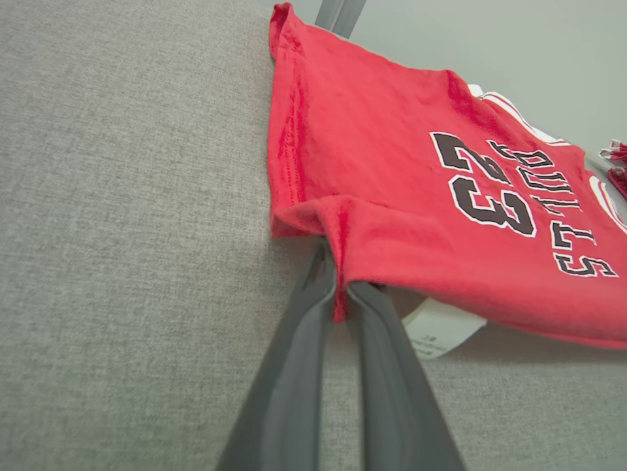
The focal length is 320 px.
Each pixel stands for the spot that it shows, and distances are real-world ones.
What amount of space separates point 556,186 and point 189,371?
354mm

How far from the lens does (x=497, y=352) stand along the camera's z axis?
16.9cm

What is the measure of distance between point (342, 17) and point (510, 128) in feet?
1.489

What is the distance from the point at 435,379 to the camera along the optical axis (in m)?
0.148

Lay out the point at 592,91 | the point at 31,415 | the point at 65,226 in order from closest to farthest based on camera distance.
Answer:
the point at 31,415 → the point at 65,226 → the point at 592,91

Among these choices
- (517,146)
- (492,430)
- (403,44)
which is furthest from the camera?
(403,44)

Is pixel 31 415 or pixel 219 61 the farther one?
pixel 219 61

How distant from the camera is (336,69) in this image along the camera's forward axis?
0.264 m

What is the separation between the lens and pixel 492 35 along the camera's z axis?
638 mm

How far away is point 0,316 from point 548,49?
966 millimetres

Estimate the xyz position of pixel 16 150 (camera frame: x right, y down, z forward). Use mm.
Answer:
(-122, -35, 130)

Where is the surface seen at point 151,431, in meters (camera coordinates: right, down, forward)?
(-0.052, 0.063, 0.104)

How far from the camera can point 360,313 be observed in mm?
77

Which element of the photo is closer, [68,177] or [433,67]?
[68,177]

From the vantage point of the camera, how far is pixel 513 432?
0.498ft

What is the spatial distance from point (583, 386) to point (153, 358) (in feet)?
0.777

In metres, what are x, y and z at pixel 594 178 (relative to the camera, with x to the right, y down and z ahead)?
(0.342, -0.069, 0.358)

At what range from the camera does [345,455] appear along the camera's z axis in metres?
0.121

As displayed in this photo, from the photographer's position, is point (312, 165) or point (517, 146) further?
point (517, 146)

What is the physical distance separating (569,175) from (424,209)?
25.0 cm

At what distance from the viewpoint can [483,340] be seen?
16.9 centimetres

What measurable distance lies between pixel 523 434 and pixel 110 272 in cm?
20.3

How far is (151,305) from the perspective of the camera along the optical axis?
12.0 cm
